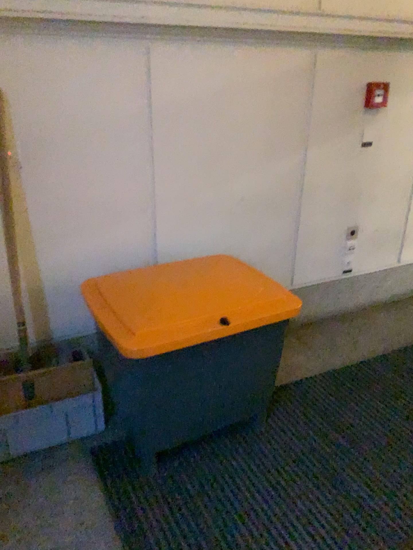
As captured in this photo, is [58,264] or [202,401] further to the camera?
[58,264]

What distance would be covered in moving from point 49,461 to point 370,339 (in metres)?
1.98

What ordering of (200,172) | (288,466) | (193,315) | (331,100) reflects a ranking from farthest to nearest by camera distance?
1. (331,100)
2. (200,172)
3. (288,466)
4. (193,315)

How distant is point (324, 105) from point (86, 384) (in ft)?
6.28

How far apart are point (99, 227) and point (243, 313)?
2.81 feet

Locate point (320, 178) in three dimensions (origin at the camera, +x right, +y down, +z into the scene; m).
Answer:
(0.67, -0.53, 2.68)

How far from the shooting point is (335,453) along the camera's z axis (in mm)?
2025

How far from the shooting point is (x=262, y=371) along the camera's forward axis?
1.94 m

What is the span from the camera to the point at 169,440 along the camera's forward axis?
1874 millimetres

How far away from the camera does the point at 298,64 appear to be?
7.68 ft

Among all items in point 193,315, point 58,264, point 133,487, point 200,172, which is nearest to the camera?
point 193,315

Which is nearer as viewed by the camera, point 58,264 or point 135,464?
point 135,464

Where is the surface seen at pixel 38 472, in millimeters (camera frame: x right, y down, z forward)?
(-690, 842, 1887)

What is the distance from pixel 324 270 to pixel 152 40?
1735 millimetres

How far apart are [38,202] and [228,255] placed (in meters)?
1.03

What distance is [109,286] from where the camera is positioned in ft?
6.24

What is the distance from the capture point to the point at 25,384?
2.01 meters

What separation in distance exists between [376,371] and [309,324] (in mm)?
591

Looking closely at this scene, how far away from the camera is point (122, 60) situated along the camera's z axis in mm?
1941

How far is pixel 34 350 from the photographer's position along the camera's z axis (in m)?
2.12

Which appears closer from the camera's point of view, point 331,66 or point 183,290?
point 183,290

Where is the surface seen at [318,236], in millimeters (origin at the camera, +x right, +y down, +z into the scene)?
(702, -204, 2846)

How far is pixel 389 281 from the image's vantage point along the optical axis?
3.26 metres
